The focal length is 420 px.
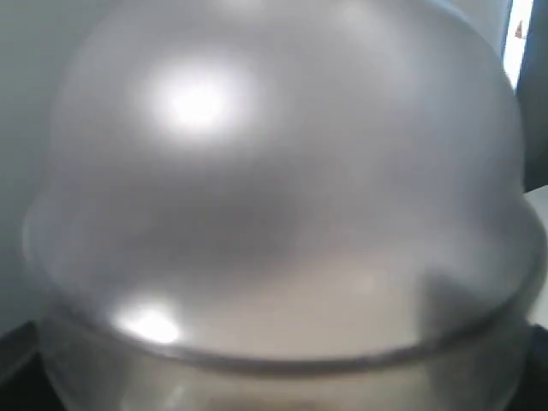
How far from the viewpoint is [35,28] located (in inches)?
27.87
